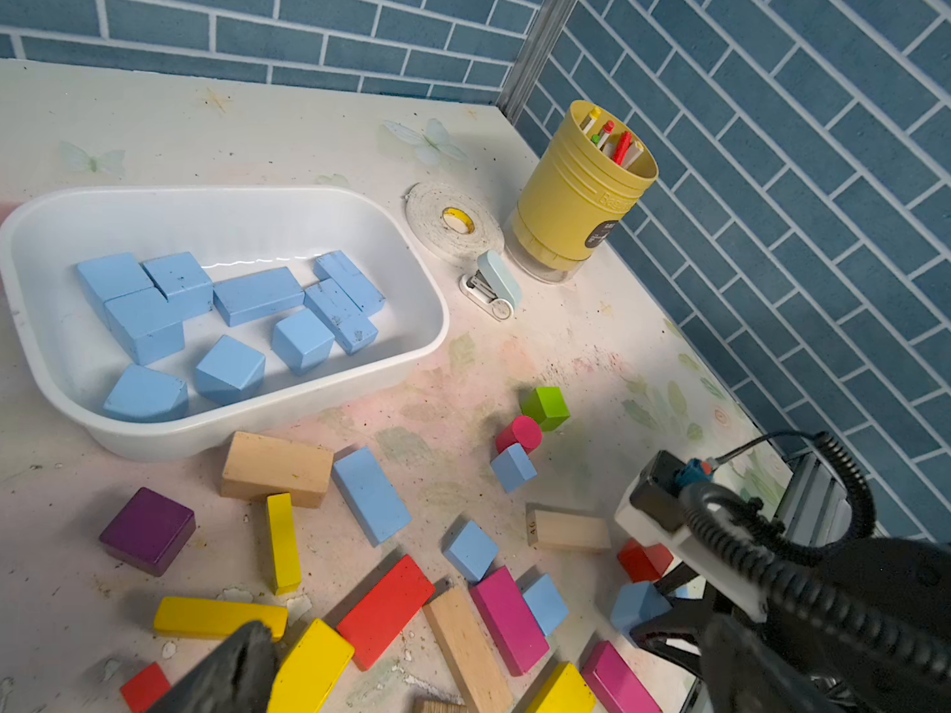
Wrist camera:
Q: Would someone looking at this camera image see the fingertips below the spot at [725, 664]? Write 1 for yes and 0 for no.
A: 0
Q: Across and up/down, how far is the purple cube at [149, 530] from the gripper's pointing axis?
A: 17.3 cm to the left, then 8.0 cm down
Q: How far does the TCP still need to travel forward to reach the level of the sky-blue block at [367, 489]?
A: 17.4 cm
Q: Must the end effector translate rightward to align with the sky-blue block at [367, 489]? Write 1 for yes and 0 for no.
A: 0
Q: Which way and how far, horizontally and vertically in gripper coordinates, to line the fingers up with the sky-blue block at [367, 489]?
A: 8.2 cm to the left, then 11.5 cm down
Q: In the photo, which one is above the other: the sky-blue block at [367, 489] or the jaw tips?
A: the sky-blue block at [367, 489]
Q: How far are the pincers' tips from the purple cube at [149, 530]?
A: 21.8 cm
